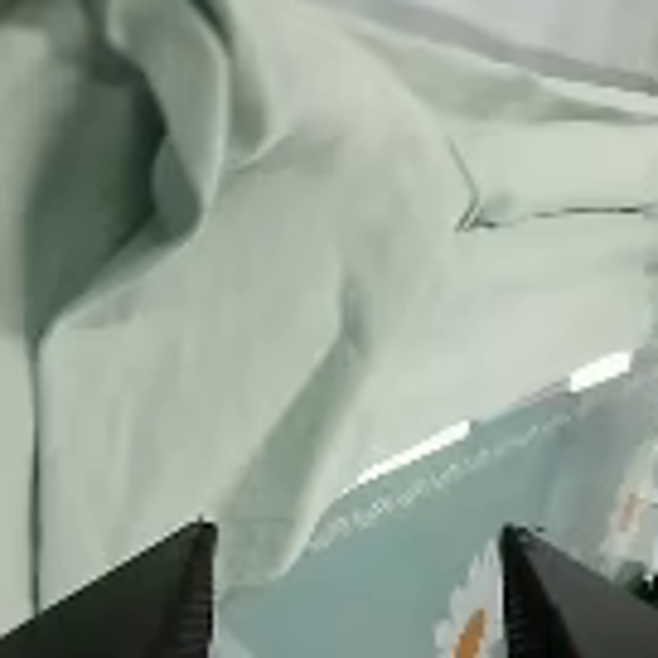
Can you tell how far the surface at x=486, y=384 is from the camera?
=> About 0.504 m.
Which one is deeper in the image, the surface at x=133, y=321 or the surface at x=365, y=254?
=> The surface at x=365, y=254, it's more distant.
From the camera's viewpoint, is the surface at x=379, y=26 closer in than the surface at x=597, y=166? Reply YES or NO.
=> YES
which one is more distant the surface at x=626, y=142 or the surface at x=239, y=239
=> The surface at x=626, y=142 is deeper.
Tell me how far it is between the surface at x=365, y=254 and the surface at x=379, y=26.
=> That's roughly 0.070 m.
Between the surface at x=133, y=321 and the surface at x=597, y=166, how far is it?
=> Approximately 0.301 m.
